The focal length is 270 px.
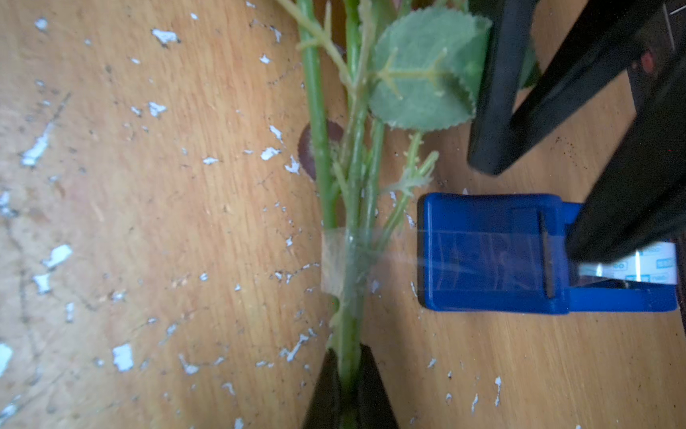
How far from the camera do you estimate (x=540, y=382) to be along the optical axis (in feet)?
0.671

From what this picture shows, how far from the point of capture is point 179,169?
0.345 feet

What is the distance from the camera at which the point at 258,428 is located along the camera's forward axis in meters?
0.110

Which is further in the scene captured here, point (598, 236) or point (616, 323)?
point (616, 323)

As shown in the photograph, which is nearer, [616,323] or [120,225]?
[120,225]

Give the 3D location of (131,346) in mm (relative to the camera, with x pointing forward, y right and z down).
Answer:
(94, -74, 43)

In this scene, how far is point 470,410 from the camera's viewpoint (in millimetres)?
167

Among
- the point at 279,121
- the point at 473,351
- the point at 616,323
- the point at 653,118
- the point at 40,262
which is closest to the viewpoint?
the point at 653,118

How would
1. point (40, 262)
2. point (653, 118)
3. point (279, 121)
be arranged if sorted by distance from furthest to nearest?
point (279, 121)
point (40, 262)
point (653, 118)

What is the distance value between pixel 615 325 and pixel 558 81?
308 mm

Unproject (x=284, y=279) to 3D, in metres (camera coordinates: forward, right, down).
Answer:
(0.121, -0.026, 0.027)

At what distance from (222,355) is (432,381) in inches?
4.57

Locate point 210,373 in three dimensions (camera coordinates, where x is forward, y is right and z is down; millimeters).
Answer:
(104, -51, 57)

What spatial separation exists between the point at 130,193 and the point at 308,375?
101 millimetres

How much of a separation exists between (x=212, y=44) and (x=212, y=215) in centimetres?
7.0

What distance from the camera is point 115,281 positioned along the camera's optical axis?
9.3 centimetres

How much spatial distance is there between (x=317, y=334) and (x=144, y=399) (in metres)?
0.066

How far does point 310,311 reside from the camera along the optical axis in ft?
0.410

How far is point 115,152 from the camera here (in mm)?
96

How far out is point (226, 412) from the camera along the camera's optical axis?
0.346 feet

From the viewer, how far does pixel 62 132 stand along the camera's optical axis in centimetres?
9.0

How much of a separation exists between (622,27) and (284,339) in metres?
0.163

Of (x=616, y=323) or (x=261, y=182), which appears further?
(x=616, y=323)
